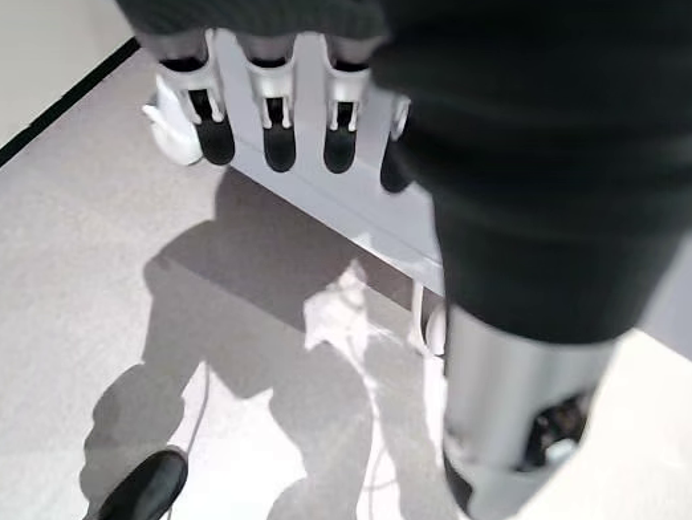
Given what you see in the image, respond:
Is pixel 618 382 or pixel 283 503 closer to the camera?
pixel 283 503

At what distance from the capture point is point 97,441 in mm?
486

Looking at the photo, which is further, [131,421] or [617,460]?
[617,460]

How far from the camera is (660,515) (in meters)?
0.69

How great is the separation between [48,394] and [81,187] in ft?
1.03

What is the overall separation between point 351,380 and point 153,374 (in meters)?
0.30

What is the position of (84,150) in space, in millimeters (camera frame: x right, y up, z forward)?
(-417, 173, 637)

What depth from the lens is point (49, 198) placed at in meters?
0.59

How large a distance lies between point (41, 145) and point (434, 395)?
28.90 inches

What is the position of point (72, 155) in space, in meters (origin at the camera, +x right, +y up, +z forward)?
(-0.431, 0.163, 0.628)

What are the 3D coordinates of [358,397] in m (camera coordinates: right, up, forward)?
(0.020, -0.216, 0.617)

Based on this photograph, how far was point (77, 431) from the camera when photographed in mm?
483

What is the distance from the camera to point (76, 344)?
52.4 cm

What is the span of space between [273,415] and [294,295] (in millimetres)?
192

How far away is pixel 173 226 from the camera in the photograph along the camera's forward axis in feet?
2.07

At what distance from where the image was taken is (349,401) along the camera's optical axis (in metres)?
0.61

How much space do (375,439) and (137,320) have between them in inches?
15.73

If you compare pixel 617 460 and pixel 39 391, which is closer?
pixel 39 391

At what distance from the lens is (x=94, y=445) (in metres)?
0.48

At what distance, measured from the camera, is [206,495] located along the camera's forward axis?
1.637 feet

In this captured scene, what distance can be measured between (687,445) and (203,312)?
89.0 centimetres
